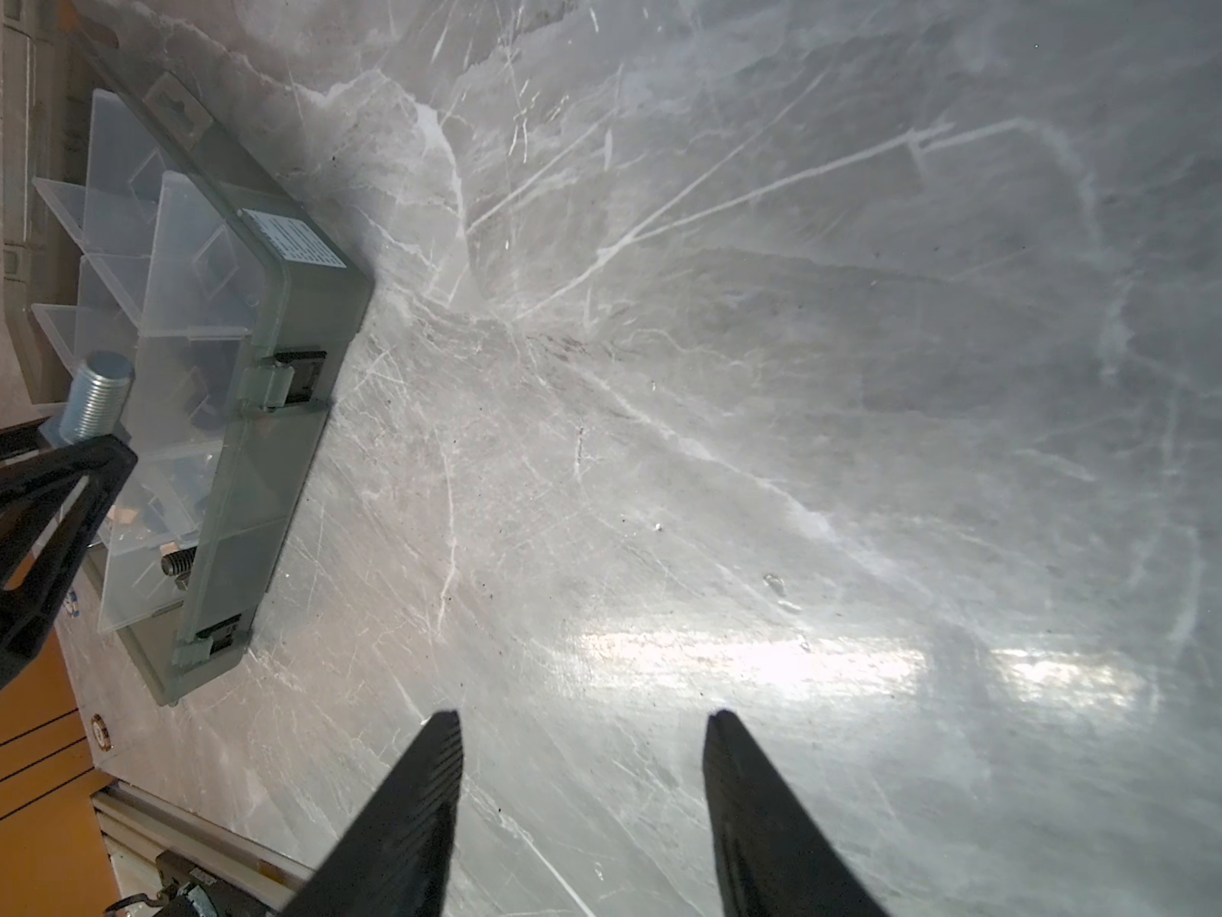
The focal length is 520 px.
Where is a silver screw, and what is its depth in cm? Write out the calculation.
Location: (102, 380)
Endpoints: (82, 440), (112, 352)
Apparent size = sqrt((112 - 82)**2 + (440 - 352)**2) = 93 px
Real size ~ 3.5 cm
Depth = focal length * real size / apparent size = 520 * 3.5 / 93 = 19.6 cm
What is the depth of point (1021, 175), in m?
0.120
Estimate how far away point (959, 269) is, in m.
0.128
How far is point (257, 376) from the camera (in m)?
0.213
